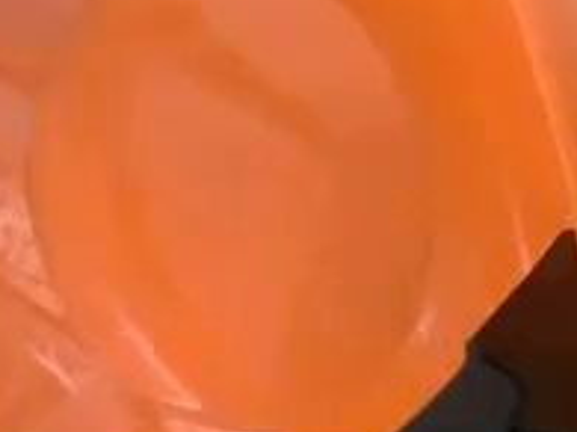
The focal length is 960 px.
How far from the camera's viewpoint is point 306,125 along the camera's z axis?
14.0cm

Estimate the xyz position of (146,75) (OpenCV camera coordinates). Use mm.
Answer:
(-21, -21, 150)

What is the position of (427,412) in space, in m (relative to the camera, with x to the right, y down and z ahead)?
(0.010, 0.013, 0.067)

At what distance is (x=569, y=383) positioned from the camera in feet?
0.23

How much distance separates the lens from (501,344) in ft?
0.25

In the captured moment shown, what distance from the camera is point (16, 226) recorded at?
0.17 metres

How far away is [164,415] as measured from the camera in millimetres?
161

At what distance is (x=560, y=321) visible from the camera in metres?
0.08

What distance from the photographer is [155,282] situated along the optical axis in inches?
6.19

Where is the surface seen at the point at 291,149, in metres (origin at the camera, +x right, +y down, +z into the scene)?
(0.001, -0.010, 0.142)

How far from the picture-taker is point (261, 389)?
154 mm

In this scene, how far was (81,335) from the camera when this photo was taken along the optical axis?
16.4 centimetres

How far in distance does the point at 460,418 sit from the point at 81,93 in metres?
0.11
